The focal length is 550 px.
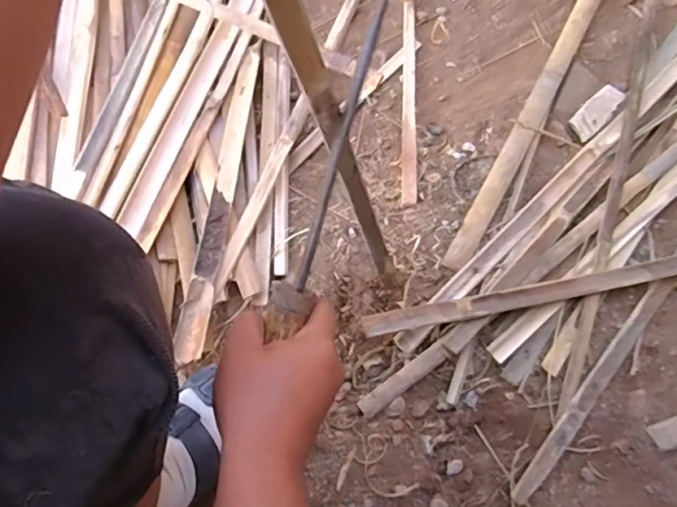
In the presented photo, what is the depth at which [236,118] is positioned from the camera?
74.3cm

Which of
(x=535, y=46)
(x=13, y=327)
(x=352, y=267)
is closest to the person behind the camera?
(x=13, y=327)

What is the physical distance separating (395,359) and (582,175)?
384mm

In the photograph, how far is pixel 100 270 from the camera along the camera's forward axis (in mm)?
263

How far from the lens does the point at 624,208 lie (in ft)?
2.52

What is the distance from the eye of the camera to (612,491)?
2.149ft

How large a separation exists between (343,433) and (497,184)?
40.0 cm

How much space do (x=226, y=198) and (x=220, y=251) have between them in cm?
7.6

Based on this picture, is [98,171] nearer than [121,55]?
Yes

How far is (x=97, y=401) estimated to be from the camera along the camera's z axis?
25.7cm

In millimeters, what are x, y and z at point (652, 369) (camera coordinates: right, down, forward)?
(412, 152, 717)

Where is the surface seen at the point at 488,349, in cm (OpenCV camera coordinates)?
(18.8, 12.0, 68.2)

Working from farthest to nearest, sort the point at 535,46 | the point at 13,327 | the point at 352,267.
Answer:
1. the point at 535,46
2. the point at 352,267
3. the point at 13,327

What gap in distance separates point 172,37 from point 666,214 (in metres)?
0.75

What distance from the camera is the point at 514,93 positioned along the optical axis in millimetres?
830

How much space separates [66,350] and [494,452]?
0.56 metres

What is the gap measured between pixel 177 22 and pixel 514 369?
65.1 centimetres

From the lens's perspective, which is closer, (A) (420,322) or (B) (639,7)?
(A) (420,322)

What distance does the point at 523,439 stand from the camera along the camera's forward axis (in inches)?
26.22

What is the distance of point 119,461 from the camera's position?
0.29 metres

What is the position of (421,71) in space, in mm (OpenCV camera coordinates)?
(126, -280, 836)

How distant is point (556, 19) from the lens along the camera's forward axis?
34.77 inches

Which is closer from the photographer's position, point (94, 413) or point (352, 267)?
point (94, 413)
